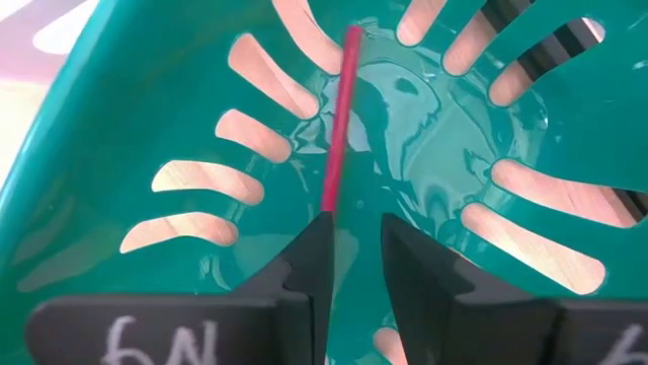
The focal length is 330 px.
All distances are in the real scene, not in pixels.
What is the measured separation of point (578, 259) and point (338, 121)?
12.6 centimetres

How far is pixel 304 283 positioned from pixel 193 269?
4.49 inches

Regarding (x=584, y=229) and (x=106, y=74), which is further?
(x=584, y=229)

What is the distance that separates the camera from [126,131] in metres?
0.096

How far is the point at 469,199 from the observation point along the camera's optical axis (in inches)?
6.21

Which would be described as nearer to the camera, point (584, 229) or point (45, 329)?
point (45, 329)

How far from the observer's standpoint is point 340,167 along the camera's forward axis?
157 millimetres

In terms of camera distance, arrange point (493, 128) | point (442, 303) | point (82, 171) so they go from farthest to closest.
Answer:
1. point (493, 128)
2. point (82, 171)
3. point (442, 303)

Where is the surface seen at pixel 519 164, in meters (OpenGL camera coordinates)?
(0.092, 0.008, -0.153)

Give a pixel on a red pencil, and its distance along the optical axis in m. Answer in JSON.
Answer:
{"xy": [341, 122], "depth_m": 0.154}

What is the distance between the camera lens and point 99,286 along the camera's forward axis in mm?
113

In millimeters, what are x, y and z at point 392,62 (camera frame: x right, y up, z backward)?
(33, 56, -155)

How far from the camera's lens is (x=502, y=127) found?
0.153m

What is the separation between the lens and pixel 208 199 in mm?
164

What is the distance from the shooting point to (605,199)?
142mm

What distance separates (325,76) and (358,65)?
1.7 centimetres

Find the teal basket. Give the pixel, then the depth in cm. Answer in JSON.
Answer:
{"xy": [123, 122], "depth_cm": 9.3}

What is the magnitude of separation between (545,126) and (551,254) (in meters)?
0.059

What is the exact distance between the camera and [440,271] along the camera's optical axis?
0.070m
